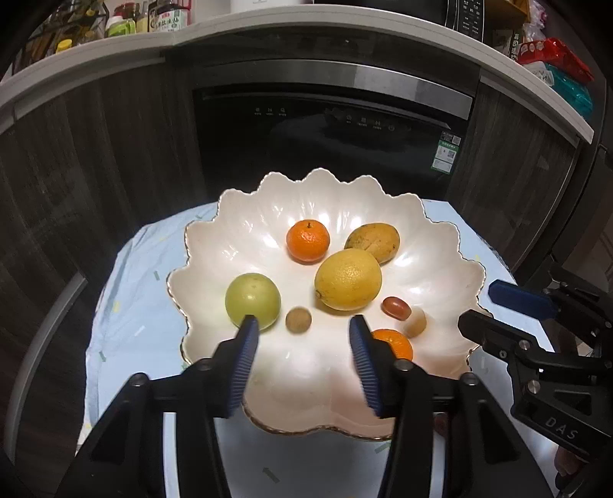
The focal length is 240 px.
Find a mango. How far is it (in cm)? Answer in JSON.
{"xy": [372, 242], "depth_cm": 24.2}
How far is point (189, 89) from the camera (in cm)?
39.2
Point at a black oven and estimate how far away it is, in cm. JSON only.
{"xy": [329, 126], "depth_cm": 40.7}
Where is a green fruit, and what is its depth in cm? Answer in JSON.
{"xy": [251, 299], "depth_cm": 17.5}
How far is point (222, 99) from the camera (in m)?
0.405
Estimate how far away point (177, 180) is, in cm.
52.5
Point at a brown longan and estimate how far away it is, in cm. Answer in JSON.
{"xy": [298, 320], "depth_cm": 19.1}
